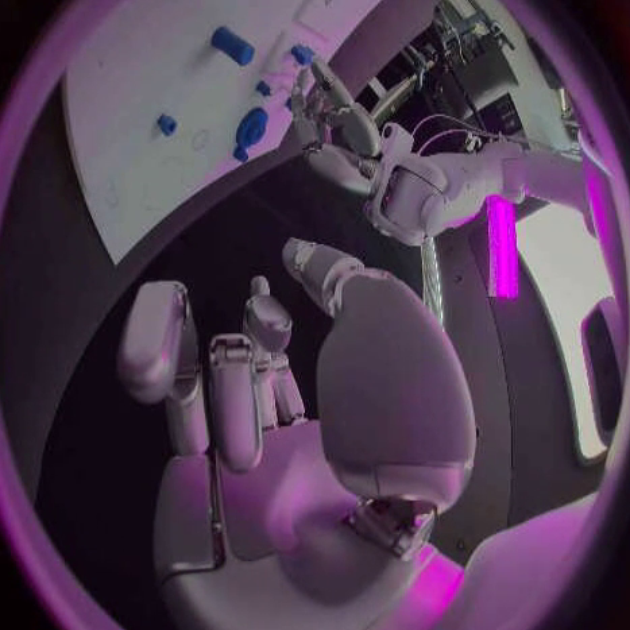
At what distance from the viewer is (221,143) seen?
0.654 feet

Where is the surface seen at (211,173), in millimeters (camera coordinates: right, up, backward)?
(-166, 185, -230)

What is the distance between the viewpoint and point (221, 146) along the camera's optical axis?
204 millimetres

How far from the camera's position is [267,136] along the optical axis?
0.299m

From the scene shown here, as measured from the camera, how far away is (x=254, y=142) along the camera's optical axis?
23.9cm

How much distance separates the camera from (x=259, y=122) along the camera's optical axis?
21.3 cm

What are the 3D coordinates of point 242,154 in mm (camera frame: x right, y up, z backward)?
(-121, 218, -247)

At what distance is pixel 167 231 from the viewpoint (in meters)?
0.243

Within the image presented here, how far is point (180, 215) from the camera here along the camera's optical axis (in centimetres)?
25.8

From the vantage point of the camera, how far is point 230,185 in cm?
35.6

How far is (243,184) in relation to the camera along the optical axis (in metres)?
0.390

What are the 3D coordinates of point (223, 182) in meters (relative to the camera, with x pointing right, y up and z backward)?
(-0.196, 0.230, -0.322)
